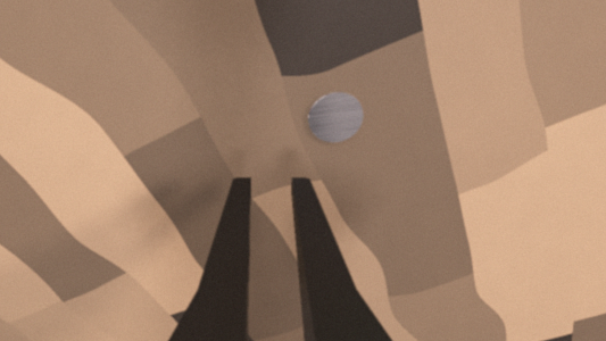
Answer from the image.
Measured from the camera, the coin @ 335,116 is 0.146 meters away.
The Euclidean distance from the gripper fingertips to the point at 379,22 is 0.066 meters.
Taken left-right from the claw, the coin @ 335,116 is located 0.026 meters to the right.
Along the tool axis, the point at 69,194 sits beyond the tool tip by 0.030 meters.
The side of the gripper that the point at 69,194 is on is the left.
